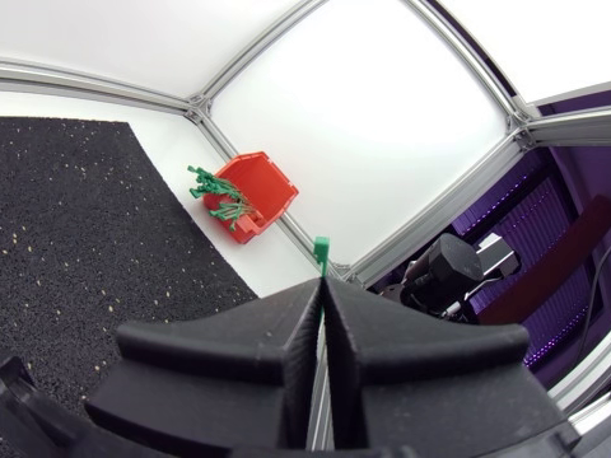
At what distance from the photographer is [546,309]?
7.298 ft

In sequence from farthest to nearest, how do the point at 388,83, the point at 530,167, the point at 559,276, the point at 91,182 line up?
the point at 530,167
the point at 559,276
the point at 388,83
the point at 91,182

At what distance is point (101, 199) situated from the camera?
32.1 cm

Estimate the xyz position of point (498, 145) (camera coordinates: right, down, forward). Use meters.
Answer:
(0.563, -0.236, 0.683)

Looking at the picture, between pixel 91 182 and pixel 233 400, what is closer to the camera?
pixel 233 400

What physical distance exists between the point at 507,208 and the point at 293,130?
2.392 meters

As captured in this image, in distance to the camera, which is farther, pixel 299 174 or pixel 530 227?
pixel 530 227

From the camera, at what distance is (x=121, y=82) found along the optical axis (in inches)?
19.20

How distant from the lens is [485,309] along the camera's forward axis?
6.637 feet

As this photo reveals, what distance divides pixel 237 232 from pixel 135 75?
44.7cm

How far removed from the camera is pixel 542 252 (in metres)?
2.221

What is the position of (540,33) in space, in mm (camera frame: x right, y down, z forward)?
(495, -405, 347)

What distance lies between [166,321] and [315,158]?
2.056 ft

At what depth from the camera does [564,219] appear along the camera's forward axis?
82.65 inches

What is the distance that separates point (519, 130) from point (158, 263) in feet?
3.028

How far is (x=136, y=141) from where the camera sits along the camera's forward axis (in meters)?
0.470

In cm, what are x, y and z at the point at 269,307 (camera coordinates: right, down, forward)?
(-0.9, 2.0, 7.0)

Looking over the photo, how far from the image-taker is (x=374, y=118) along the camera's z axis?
0.753m

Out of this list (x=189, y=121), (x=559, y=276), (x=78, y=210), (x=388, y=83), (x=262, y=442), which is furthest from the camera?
(x=559, y=276)

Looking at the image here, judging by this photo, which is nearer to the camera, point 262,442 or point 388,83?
point 262,442

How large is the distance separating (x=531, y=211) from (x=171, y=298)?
3.006 metres

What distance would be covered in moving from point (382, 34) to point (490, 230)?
2.211 metres

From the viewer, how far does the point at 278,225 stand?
83.0cm
